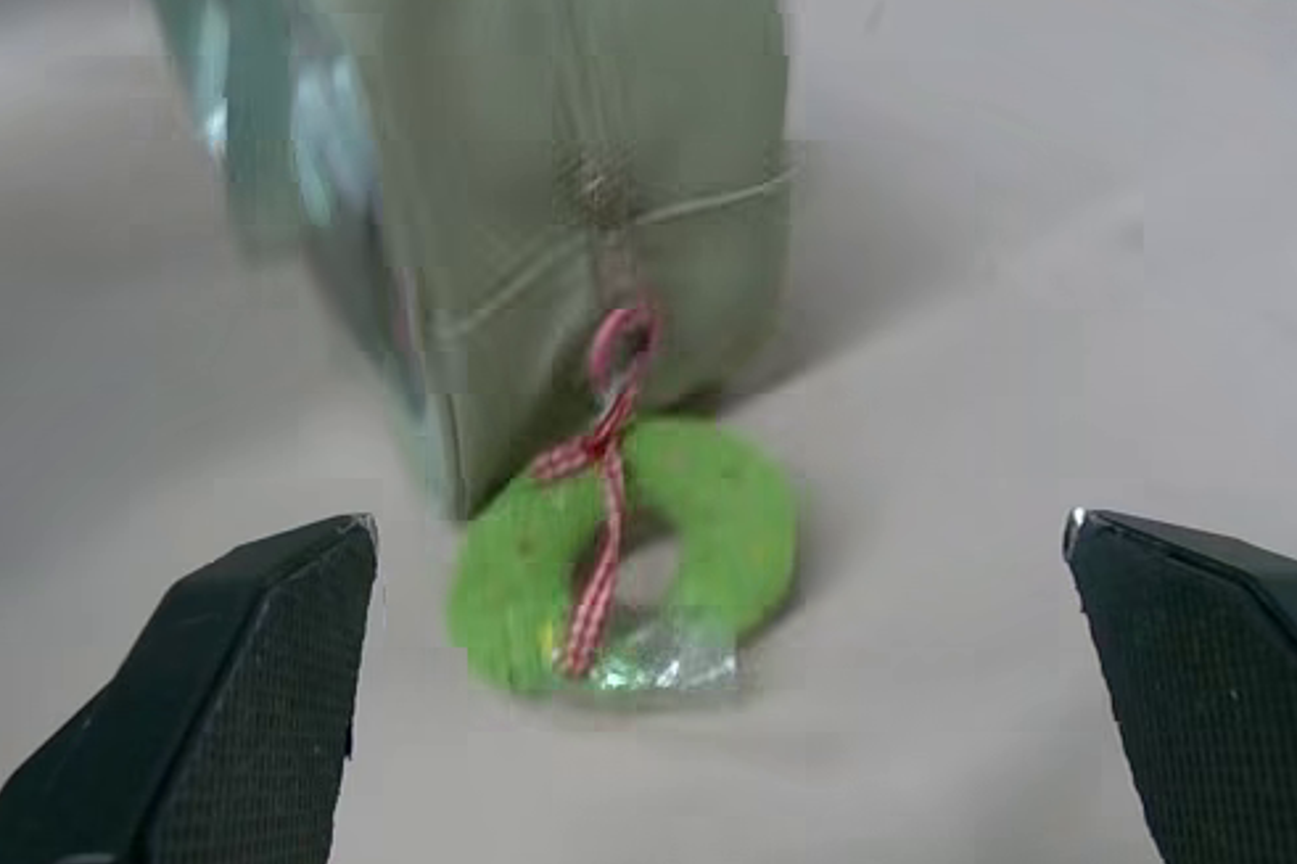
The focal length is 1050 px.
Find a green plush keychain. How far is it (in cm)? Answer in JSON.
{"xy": [534, 635], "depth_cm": 21.8}
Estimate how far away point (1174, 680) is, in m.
0.085
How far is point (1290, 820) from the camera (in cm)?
7.1
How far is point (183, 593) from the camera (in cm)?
7.8
